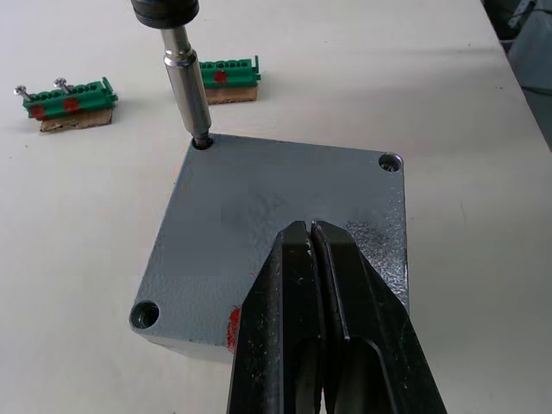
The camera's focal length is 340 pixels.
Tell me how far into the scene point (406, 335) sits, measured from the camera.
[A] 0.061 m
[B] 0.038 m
[A] 0.061 m
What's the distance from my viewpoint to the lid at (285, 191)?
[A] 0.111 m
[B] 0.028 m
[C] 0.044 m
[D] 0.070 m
[A] 0.111 m
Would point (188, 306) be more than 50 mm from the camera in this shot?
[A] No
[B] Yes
[B] Yes
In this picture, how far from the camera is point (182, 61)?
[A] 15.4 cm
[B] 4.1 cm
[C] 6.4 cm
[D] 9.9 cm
[D] 9.9 cm
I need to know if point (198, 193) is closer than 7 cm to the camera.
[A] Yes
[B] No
[B] No
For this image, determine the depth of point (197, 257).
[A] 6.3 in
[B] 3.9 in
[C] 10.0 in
[B] 3.9 in
